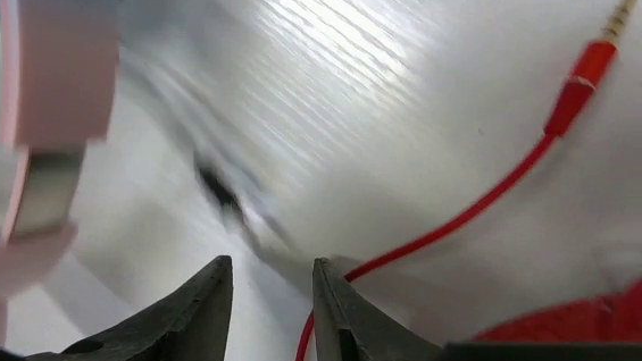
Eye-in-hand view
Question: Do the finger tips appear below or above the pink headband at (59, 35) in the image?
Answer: Below

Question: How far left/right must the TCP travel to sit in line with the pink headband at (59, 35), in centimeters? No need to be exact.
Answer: Left 5 cm

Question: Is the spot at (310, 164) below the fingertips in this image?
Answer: No

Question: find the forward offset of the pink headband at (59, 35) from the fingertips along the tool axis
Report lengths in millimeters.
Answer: 16 mm

